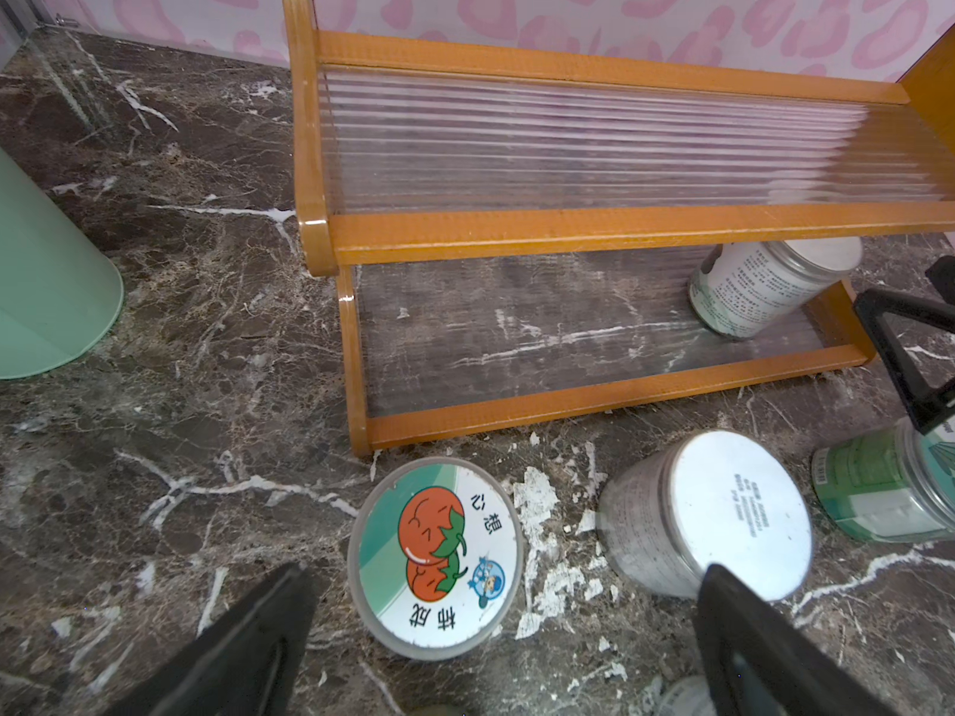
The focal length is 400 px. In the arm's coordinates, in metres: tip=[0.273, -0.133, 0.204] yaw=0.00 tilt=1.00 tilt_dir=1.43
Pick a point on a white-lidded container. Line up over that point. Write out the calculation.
White-lidded container: pixel (706, 503)
Spot straight below the gripper: (454, 592)
Error right in the picture ≈ 0.131 m
Error up in the picture ≈ 0.038 m
Picture right, in the arm's axes = (cos(yaw), sin(yaw)) = (cos(0.00), sin(0.00)) = (1.000, 0.000)
Picture up, in the arm's axes = (-sin(yaw), cos(yaw)) = (0.000, 1.000)
Move = error right · picture right + error up · picture up = 0.131 · (1.000, 0.000) + 0.038 · (0.000, 1.000) = (0.131, 0.038) m
Goal = tip + move = (0.273, -0.133) + (0.131, 0.038) = (0.404, -0.095) m
Distance to move = √(0.131² + 0.038²) = 0.136 m
Lined up already (within 0.02 m)? 0.136 ≥ 0.02, so no
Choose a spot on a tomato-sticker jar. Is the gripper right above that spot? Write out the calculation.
Tomato-sticker jar: pixel (436, 550)
Spot straight below the gripper: (454, 592)
Error right in the picture ≈ -0.009 m
Error up in the picture ≈ 0.016 m
Picture right, in the arm's axes = (cos(yaw), sin(yaw)) = (cos(0.00), sin(0.00)) = (1.000, 0.000)
Picture up, in the arm's axes = (-sin(yaw), cos(yaw)) = (0.000, 1.000)
Move = error right · picture right + error up · picture up = -0.009 · (1.000, 0.000) + 0.016 · (0.000, 1.000) = (-0.009, 0.016) m
Goal = tip + move = (0.273, -0.133) + (-0.009, 0.016) = (0.264, -0.117) m
Distance to move = √((-0.009)² + 0.016²) = 0.018 m
Lined up (within 0.02 m)? 0.018 < 0.02, so yes
